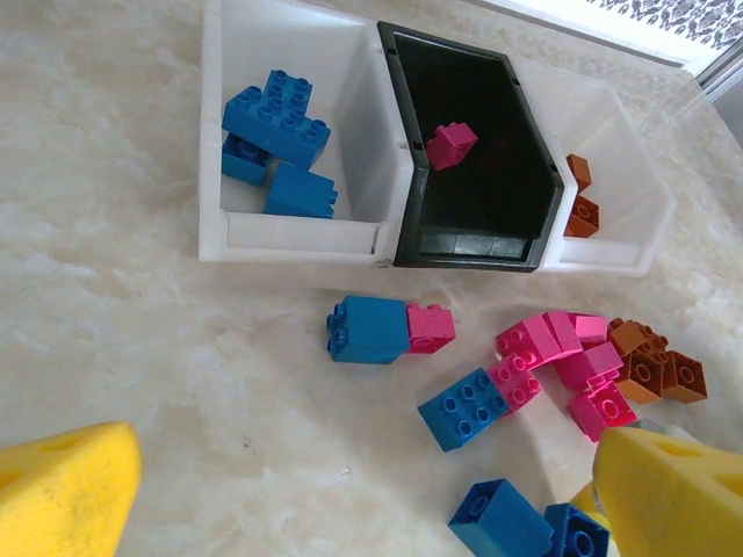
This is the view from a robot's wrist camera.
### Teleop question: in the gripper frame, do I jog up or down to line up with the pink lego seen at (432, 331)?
down

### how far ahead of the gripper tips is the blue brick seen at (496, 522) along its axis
4in

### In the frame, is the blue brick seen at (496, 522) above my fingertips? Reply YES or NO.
NO

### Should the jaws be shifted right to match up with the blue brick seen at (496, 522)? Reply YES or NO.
YES

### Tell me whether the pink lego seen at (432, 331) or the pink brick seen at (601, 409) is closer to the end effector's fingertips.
the pink lego

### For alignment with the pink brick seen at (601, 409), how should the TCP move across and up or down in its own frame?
6in right and 6in down

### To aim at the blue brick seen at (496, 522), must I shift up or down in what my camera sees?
down

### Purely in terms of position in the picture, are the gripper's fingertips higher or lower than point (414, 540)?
higher

